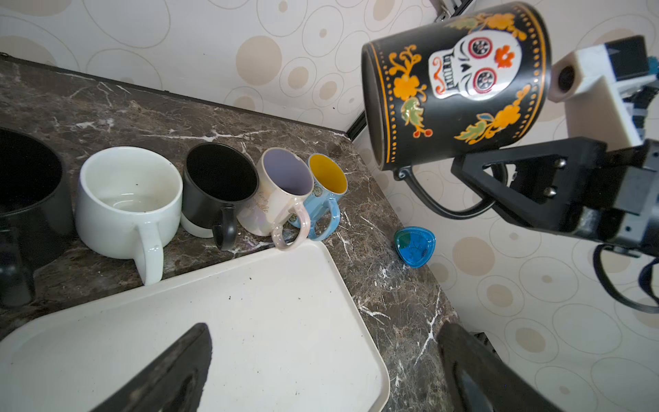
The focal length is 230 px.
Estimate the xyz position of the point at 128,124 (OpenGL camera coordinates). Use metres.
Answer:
(-0.307, 0.118, -0.355)

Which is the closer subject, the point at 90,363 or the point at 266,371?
the point at 90,363

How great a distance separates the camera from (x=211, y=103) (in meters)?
0.499

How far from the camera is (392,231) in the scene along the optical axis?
65.3 cm

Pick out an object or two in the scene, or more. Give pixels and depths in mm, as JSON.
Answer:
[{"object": "mug", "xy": [453, 90], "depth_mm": 144}, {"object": "white tray", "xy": [249, 302], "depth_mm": 319}]

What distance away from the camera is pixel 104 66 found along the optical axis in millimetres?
388

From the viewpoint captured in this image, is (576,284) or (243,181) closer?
(243,181)

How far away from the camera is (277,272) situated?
37.0 centimetres

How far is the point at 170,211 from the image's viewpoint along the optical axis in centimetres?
24.5

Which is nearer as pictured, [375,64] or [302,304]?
[375,64]

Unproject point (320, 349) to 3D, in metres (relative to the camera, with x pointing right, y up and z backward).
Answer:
(-0.009, -0.199, -0.343)

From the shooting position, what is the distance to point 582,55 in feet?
0.593

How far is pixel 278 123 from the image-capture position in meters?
0.603

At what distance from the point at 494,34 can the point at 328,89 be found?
586mm

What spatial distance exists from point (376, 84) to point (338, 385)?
364 millimetres

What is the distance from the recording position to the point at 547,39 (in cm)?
13.5

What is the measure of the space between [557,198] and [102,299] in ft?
1.350

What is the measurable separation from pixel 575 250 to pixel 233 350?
719mm
